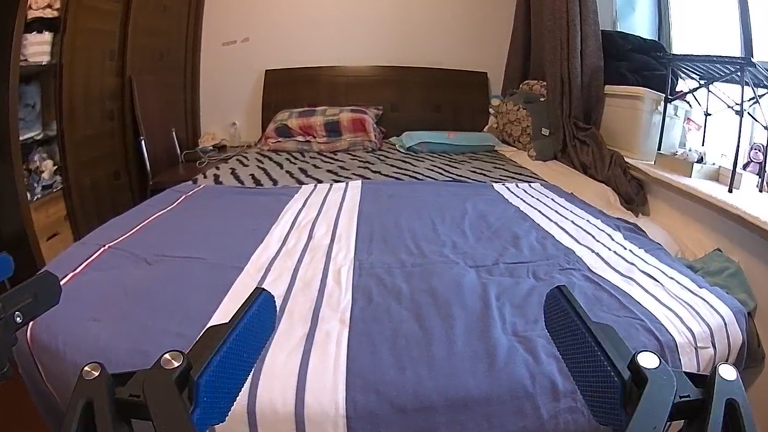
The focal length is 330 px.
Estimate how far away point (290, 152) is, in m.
1.686
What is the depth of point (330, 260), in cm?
58.0
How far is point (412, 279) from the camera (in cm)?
52.3
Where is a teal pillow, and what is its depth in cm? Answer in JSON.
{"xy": [415, 142], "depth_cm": 171.9}
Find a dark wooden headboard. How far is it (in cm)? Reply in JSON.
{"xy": [415, 96], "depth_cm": 204.5}
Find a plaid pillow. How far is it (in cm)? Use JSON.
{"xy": [304, 128], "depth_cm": 170.2}
